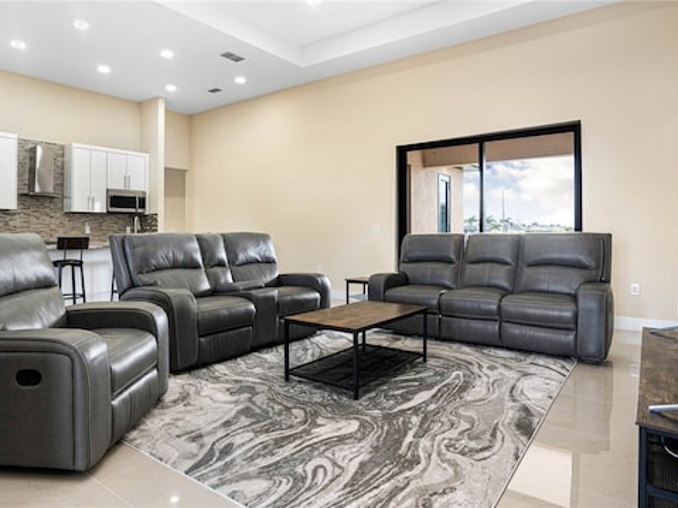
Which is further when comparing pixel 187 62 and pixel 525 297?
pixel 187 62

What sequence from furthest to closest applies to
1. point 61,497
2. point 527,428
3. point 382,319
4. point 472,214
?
point 472,214, point 382,319, point 527,428, point 61,497

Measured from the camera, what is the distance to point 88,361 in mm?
1737

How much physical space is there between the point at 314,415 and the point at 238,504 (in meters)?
0.89

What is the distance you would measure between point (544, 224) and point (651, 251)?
1.06m

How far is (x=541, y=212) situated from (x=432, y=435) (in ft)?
12.9

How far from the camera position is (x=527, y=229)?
558cm

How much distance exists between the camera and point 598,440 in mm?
2284

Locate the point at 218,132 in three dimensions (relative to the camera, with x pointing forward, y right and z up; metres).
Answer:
(8.47, -2.28, 2.30)

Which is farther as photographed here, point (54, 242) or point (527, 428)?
point (54, 242)

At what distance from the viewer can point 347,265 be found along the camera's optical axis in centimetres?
691

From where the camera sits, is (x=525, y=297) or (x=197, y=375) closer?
(x=197, y=375)

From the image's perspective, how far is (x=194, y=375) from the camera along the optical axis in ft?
10.4

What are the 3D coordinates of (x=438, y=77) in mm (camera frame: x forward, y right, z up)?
(6006, 1268, 2293)

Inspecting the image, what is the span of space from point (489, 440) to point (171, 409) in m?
1.69

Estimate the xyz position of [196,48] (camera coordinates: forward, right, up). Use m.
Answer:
(5.81, -1.86, 2.66)

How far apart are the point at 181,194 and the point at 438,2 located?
19.4 ft

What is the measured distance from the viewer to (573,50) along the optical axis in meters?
5.12

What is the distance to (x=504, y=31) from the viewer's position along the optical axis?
5.49 metres

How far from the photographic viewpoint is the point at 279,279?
4.72 m

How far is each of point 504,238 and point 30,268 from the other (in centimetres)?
409

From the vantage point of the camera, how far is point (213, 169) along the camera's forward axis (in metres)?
8.58

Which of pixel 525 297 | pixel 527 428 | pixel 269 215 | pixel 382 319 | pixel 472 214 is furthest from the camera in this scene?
pixel 269 215
